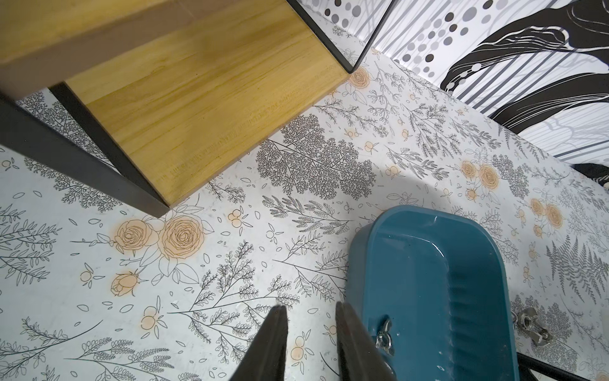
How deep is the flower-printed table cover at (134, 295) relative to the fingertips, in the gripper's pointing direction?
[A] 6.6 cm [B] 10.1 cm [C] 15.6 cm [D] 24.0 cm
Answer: A
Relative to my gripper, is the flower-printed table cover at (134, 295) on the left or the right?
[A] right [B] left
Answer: B
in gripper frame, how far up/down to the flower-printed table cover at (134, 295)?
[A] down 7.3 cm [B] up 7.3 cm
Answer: A
